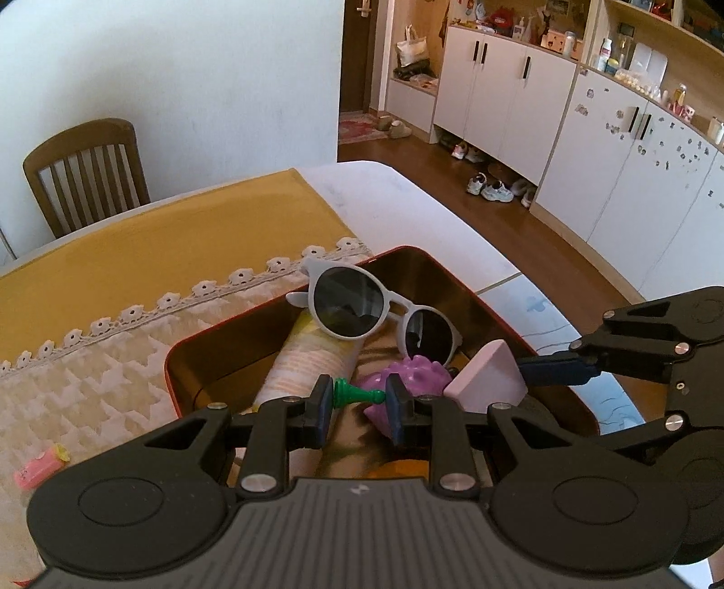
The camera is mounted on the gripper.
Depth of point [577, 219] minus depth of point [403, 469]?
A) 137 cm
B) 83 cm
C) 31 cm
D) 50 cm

A

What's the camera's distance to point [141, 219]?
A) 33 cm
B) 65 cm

A

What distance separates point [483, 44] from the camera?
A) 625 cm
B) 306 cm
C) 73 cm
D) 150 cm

D

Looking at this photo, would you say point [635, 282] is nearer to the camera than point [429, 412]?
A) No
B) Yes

A

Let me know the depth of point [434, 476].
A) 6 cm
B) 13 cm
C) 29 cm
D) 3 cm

A

